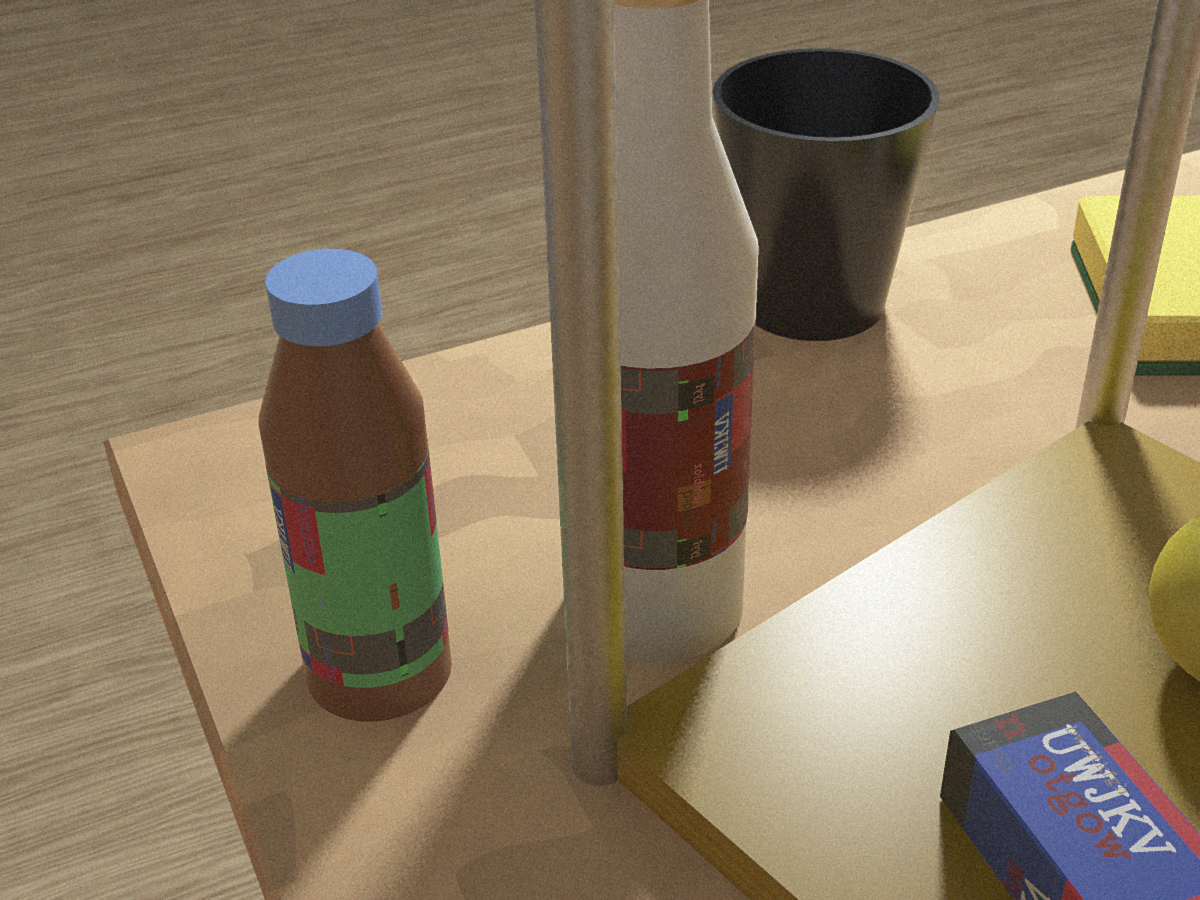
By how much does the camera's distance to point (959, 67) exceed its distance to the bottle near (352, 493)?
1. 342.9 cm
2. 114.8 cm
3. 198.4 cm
3. 198.4 cm
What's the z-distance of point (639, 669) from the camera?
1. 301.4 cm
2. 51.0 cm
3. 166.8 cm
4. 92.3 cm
2. 51.0 cm
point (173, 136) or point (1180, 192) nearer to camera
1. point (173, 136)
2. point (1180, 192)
2. point (1180, 192)
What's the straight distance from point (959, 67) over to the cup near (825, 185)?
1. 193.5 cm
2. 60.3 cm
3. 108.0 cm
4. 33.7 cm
1. 193.5 cm
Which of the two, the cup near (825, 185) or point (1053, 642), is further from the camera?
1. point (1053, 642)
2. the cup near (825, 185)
2. the cup near (825, 185)
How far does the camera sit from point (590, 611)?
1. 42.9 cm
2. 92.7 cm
1. 42.9 cm
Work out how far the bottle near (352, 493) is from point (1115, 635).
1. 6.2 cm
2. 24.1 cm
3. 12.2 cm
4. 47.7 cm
2. 24.1 cm
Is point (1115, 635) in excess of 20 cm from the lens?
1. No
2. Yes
2. Yes
